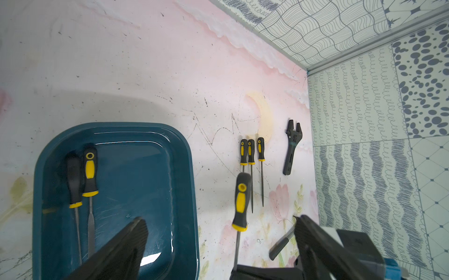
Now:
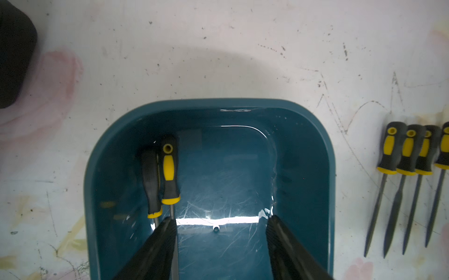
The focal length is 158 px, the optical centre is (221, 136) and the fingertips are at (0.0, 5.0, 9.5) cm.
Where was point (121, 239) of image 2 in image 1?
[47, 228]
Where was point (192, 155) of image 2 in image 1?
[109, 162]
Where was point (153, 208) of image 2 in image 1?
[75, 199]
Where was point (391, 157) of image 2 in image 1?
[237, 157]
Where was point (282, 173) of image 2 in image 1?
[174, 168]
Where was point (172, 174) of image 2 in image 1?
[93, 174]
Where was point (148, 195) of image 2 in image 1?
[71, 190]
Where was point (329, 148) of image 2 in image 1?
[187, 147]
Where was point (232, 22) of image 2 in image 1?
[137, 82]
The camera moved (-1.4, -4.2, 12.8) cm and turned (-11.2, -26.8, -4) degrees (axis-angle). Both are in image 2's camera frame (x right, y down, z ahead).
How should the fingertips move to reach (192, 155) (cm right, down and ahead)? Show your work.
Match in image 1: (109, 162)
Lens distortion: small
Corrected for the turn = (109, 162) rotated by (11.2, 26.8, 4) degrees = (198, 124)
Parallax in y = 124 - 155 = -31 px
Pixels from centre = 124 - 136 = -12 px
Depth = (focal length * move down - pixels from centre * move ahead) / parallax = (158 * (-4.2) - (-12) * 12.8) / (-31) = (-663.6 - (-153.6)) / (-31) = -510 / (-31) = 16.5 cm
Right of the camera = (x - centre x) * depth / focal length = (192 - 221) * 16.5 / 158 = -3.0 cm
Down from the camera = (y - centre y) * depth / focal length = (155 - 136) * 16.5 / 158 = 2.0 cm
From the fingertips = (right, down, depth) - fingertips = (-3.0, 2.0, 16.5) - (0.0, 5.0, 9.5) = (-3.0, -3.0, 7.0) cm
Between the fingers? no
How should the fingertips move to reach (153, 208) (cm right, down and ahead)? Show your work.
Match in image 1: (75, 199)
Lens distortion: small
Corrected for the turn = (75, 199) rotated by (11.2, 26.8, 4) degrees = (177, 149)
Parallax in y = 149 - 208 = -59 px
Pixels from centre = 149 - 136 = 13 px
Depth = (focal length * move down - pixels from centre * move ahead) / parallax = (158 * (-4.2) - 13 * 12.8) / (-59) = (-663.6 - 166.4) / (-59) = -830 / (-59) = 14.1 cm
Right of the camera ≈ -6.1 cm
Down from the camera ≈ 6.0 cm
From the fingertips = (right, down, depth) - fingertips = (-6.1, 6.0, 14.1) - (0.0, 5.0, 9.5) = (-6.1, 1.0, 4.6) cm
Between the fingers? no
